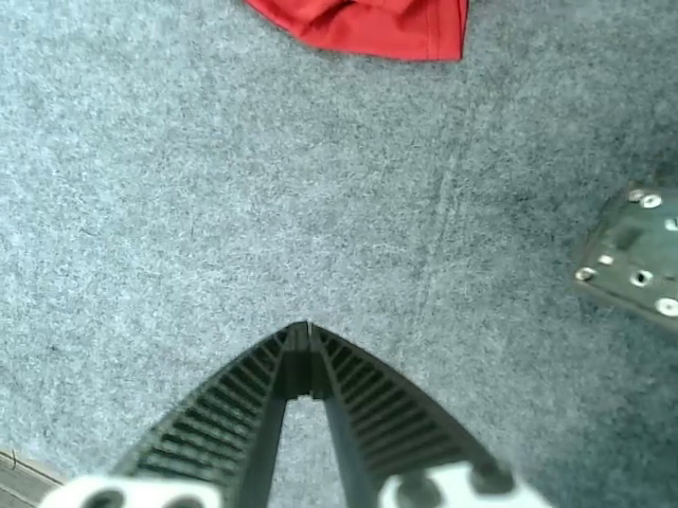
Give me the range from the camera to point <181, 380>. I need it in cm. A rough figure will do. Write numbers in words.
Twenty-nine centimetres.
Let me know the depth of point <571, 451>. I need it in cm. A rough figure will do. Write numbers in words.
Twenty-four centimetres.
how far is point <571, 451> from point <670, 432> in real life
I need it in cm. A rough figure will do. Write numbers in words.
Five centimetres.
